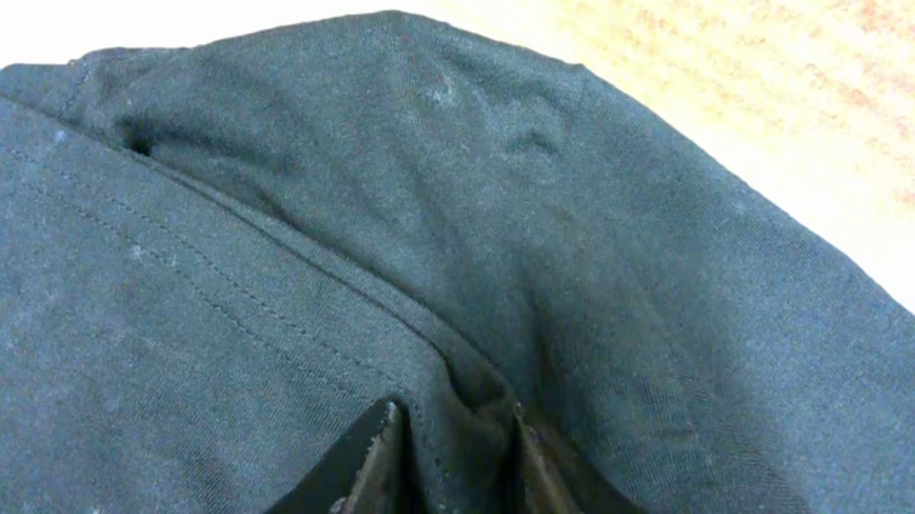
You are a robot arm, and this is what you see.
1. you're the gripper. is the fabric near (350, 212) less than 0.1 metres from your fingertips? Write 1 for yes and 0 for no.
1
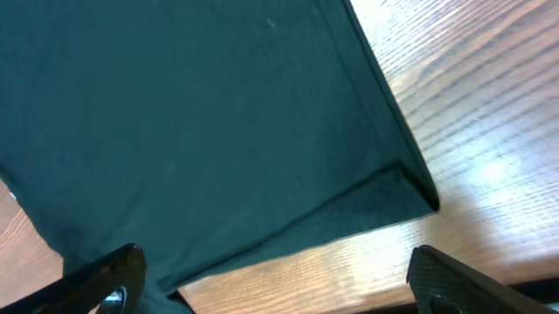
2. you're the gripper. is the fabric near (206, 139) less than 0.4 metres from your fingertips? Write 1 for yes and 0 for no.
1
